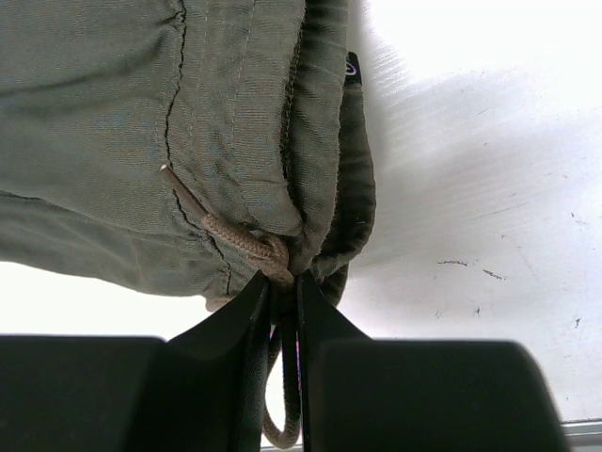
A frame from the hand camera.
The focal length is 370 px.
1. Would you say pixel column 247, row 222 lies more than 32cm from where the camera is?
No
2. Locate a tan drawstring with one point.
column 236, row 240
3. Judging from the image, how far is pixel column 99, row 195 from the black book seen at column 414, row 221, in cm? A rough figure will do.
Black book not found
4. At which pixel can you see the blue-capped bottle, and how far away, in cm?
No blue-capped bottle in view
